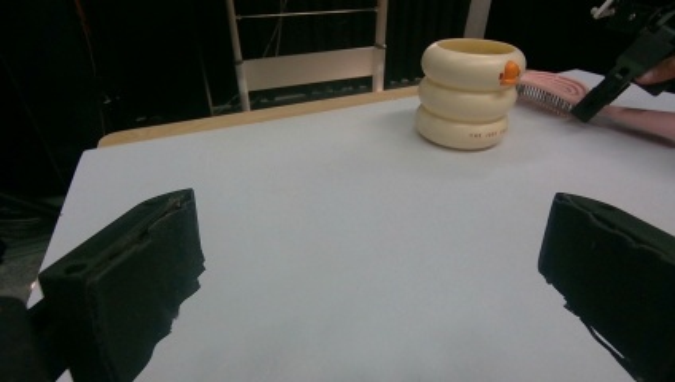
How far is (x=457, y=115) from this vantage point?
0.35 metres

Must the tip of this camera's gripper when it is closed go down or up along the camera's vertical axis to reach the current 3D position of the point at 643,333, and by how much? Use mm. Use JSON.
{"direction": "down", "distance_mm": 19}

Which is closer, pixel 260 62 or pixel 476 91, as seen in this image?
pixel 476 91

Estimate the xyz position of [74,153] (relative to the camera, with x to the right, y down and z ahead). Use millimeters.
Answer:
(-1004, -146, 1307)

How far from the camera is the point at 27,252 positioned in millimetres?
1235

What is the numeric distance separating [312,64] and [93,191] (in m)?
1.61

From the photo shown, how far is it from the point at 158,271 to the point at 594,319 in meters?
0.09

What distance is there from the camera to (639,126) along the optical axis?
39.7 centimetres

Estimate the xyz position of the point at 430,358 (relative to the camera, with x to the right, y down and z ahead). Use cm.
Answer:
(4.9, 8.8, 18.2)

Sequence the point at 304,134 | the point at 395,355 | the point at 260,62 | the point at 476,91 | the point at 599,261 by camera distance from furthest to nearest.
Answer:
the point at 260,62
the point at 304,134
the point at 476,91
the point at 395,355
the point at 599,261

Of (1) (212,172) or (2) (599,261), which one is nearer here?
(2) (599,261)

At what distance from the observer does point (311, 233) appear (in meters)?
0.27

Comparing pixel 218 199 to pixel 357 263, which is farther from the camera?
pixel 218 199

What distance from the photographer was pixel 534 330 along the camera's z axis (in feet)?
0.64

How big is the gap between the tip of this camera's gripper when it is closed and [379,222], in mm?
166

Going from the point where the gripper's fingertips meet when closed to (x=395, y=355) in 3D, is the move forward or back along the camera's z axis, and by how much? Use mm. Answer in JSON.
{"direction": "forward", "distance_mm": 70}

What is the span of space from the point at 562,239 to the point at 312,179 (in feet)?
0.86

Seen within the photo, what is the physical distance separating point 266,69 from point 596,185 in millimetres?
1622

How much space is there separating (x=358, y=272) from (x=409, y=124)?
0.26 meters

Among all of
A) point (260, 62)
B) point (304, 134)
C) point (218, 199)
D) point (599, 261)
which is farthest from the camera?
point (260, 62)

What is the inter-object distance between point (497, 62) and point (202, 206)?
0.30 metres

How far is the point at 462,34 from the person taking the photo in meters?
2.41

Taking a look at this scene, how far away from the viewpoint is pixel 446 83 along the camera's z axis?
34.4 cm

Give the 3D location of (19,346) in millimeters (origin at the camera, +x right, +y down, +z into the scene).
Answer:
(-44, 22, 48)

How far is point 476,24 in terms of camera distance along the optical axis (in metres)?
2.30

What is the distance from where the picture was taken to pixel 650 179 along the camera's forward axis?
330 mm

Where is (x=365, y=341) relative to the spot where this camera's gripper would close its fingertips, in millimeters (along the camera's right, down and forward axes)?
(6, 75, 77)
